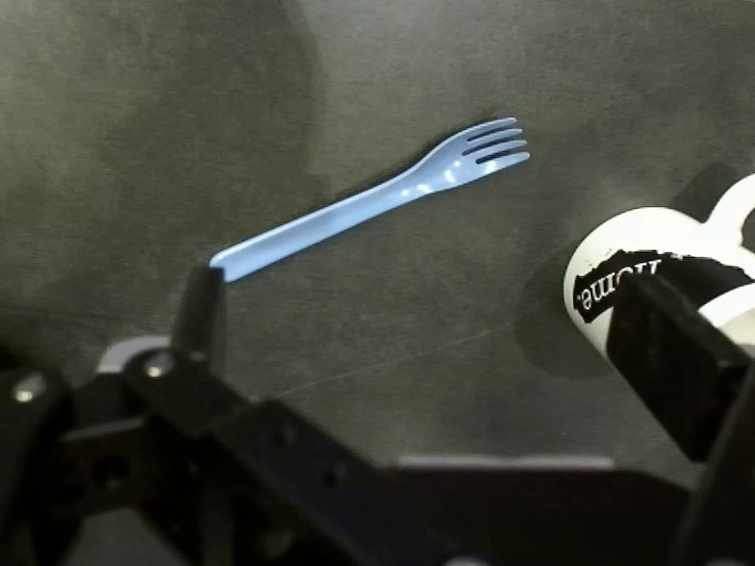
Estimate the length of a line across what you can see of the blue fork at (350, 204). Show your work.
Physical span ≈ 17.6 cm
Edge pixels: (209, 263), (520, 134)
Span in the image = √((520 − 209)² + (263 − 134)²) = 337 px
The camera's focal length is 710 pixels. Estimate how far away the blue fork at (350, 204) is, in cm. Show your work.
Distance from the camera = focal length × physical span ÷ span in the image = 710 × 17.6 ÷ 337 = 37.1 cm
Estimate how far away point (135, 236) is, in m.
0.373
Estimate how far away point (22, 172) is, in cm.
35.8
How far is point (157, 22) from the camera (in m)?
0.336
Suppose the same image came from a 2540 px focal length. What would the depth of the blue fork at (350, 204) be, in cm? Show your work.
Distance from the camera = focal length × physical span ÷ span in the image = 2540 × 17.6 ÷ 337 = 132.7 cm
